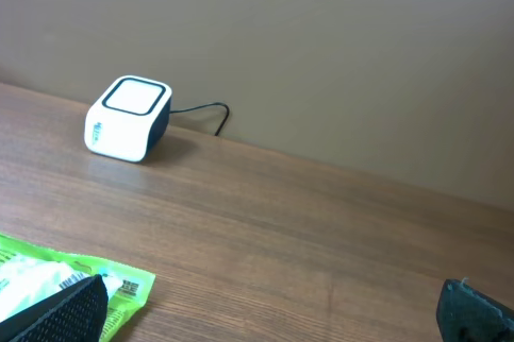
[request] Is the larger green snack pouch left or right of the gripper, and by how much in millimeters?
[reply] 187 left
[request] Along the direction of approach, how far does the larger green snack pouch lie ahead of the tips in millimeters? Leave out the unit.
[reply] 124
